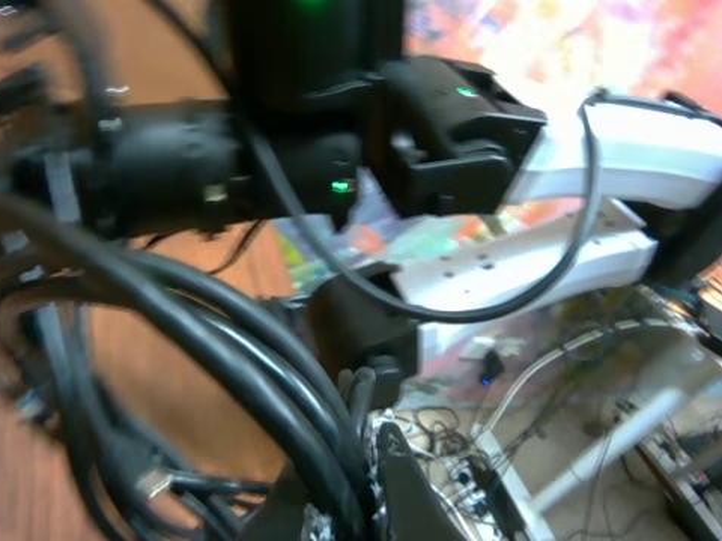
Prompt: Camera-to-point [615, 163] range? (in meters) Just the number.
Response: 0.299

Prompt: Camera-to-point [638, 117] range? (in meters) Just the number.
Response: 0.301

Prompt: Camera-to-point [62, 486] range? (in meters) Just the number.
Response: 0.321

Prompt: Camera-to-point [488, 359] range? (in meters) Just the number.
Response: 1.583

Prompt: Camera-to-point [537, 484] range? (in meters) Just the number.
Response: 1.589

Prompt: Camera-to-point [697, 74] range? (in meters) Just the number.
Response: 1.046

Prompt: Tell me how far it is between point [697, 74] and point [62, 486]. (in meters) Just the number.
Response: 1.308

